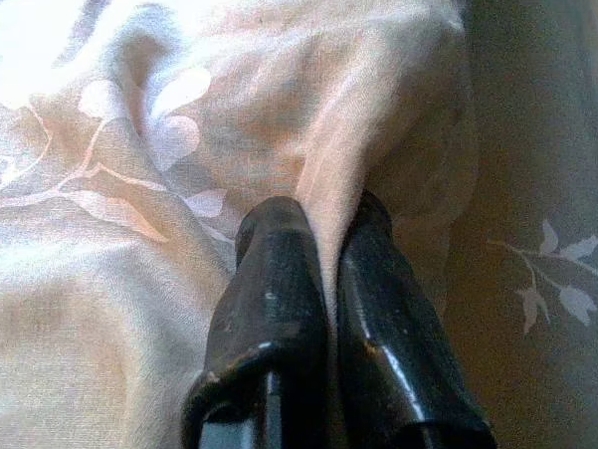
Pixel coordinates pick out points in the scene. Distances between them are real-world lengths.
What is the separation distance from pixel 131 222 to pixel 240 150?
3.2 cm

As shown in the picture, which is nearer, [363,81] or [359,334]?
[359,334]

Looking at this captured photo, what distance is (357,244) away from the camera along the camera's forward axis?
0.218 ft

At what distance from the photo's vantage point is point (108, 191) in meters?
0.10

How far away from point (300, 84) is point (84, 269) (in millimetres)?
66

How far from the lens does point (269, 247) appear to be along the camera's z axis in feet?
0.21

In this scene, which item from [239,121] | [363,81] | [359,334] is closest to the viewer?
[359,334]

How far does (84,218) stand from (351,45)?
0.257ft

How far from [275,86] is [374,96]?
0.105ft

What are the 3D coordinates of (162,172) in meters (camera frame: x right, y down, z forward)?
(-0.035, -0.013, 0.102)

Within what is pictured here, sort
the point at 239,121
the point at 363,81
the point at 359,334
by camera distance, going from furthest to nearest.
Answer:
the point at 239,121 → the point at 363,81 → the point at 359,334

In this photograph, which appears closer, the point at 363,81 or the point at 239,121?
the point at 363,81

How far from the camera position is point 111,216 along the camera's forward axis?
100 mm

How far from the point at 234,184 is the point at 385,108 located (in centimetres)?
4.3

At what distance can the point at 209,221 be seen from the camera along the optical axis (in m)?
0.10

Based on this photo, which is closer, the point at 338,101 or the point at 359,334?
the point at 359,334

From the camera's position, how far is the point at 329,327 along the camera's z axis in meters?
0.06

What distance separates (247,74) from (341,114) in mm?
40

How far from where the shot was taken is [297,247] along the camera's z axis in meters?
0.07

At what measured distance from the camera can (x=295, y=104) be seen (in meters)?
0.10

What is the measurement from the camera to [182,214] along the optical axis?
0.312 ft

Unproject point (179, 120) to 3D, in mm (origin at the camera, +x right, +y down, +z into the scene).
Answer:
(-33, -28, 109)

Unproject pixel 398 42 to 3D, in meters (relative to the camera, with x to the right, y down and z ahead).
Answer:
(0.021, -0.039, 0.086)
